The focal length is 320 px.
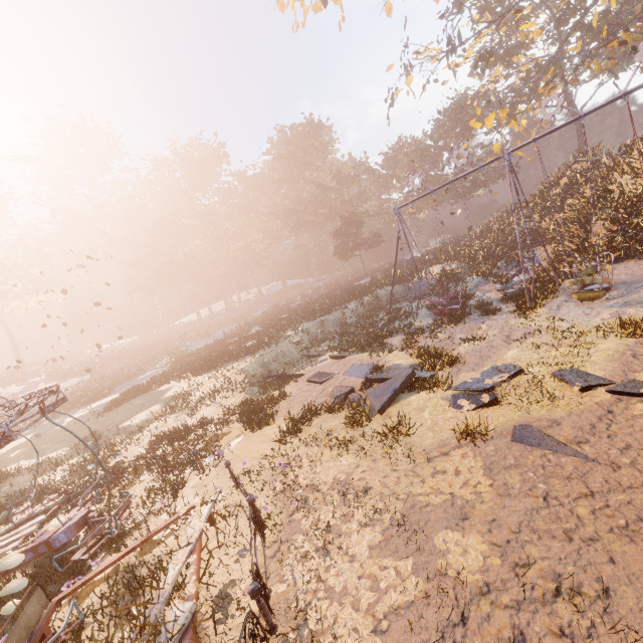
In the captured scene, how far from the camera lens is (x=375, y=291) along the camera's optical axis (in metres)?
27.5

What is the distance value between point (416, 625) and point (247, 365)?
15.1 meters

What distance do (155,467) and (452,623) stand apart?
9.72m

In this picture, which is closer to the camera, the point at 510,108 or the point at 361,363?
the point at 361,363

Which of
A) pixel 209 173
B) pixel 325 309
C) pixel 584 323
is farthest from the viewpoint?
pixel 209 173

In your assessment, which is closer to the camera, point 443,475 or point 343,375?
point 443,475

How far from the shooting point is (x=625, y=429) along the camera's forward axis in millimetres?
5711

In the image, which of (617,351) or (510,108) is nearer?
(617,351)

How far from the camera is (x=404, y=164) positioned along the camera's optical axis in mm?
58250

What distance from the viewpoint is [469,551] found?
4332 millimetres

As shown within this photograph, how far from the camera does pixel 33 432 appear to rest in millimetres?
24109

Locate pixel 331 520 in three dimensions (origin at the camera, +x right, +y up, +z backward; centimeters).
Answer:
(17, -357, -575)

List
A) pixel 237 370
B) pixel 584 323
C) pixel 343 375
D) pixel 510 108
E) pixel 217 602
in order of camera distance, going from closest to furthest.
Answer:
1. pixel 217 602
2. pixel 584 323
3. pixel 343 375
4. pixel 237 370
5. pixel 510 108

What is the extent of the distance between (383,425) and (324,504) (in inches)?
109

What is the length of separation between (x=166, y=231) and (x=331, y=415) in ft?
181

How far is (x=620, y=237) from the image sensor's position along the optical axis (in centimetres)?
1430

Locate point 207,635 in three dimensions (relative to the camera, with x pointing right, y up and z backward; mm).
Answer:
(-1604, -4417, -4523)

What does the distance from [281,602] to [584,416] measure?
6420mm

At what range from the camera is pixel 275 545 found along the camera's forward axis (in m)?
5.75

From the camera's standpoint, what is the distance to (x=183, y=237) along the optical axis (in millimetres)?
57844

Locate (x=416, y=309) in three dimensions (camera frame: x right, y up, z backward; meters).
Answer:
(5.88, 0.72, -19.92)

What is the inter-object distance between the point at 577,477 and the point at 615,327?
641 cm

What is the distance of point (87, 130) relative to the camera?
173ft
